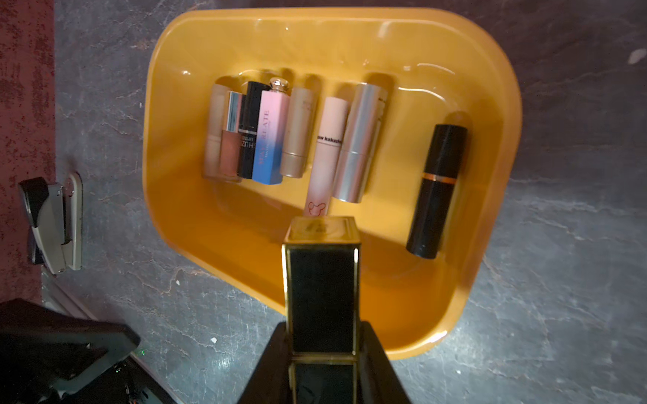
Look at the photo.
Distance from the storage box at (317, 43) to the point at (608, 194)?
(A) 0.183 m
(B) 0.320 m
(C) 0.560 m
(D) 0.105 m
A
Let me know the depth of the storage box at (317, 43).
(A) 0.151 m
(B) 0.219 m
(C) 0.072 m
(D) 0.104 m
A
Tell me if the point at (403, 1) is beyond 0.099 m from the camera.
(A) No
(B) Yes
B
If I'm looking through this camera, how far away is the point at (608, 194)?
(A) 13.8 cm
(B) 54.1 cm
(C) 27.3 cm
A
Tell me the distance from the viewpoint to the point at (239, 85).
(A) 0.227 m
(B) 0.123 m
A
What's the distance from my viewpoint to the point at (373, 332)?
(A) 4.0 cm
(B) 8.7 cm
B
